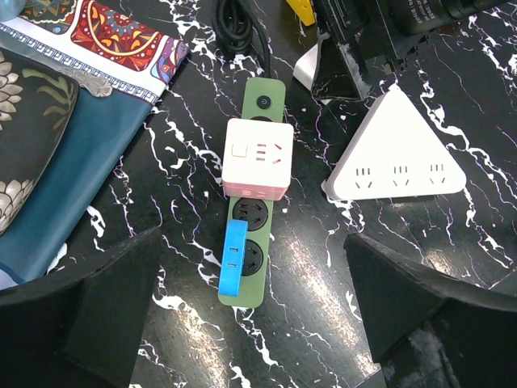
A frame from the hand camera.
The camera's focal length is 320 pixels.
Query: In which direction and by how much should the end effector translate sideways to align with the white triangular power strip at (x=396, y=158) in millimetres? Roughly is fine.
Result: 148 millimetres right
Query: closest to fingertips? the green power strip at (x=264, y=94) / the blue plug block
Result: The blue plug block
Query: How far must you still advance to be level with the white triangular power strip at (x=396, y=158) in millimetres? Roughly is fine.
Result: 169 millimetres
